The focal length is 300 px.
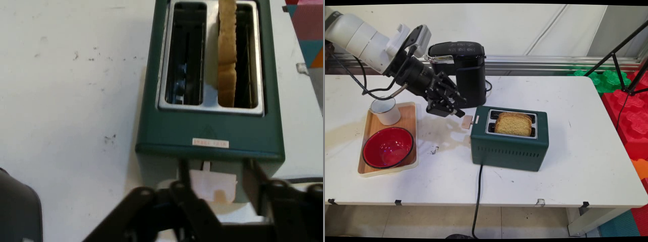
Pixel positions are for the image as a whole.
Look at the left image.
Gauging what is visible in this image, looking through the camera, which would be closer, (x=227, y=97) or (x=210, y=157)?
(x=210, y=157)

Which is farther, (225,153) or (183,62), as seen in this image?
(183,62)

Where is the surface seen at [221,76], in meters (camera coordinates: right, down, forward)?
(0.052, -0.039, 0.268)

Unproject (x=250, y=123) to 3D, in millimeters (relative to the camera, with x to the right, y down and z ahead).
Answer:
(76, 3, 262)

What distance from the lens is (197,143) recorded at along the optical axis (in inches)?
10.07

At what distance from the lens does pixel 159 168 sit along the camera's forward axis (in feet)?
0.943

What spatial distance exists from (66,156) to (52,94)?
109mm

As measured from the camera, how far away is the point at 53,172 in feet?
1.370

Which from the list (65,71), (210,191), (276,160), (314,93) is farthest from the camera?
(65,71)

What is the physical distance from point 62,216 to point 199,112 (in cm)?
23.6

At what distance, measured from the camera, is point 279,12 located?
541 mm

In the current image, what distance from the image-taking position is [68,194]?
40.2 centimetres

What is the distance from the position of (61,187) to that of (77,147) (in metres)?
0.059

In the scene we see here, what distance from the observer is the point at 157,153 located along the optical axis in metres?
0.259

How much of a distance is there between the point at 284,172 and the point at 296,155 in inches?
1.27

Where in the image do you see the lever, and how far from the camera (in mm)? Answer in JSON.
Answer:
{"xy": [213, 186], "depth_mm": 270}

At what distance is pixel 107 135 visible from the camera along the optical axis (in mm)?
441

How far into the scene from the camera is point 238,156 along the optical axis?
9.90 inches
